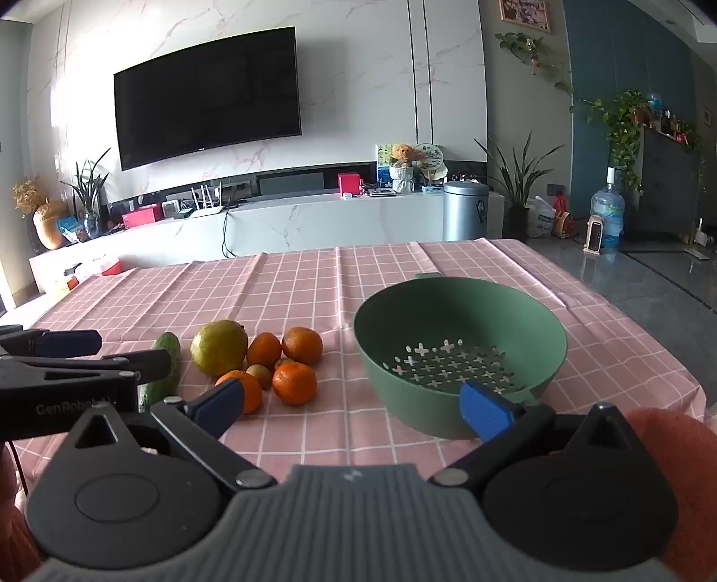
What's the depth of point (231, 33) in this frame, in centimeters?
144.4
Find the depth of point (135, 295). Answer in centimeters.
57.6
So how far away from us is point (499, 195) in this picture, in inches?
72.0
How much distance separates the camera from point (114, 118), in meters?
1.545
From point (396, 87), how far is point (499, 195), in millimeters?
905
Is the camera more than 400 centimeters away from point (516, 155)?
no
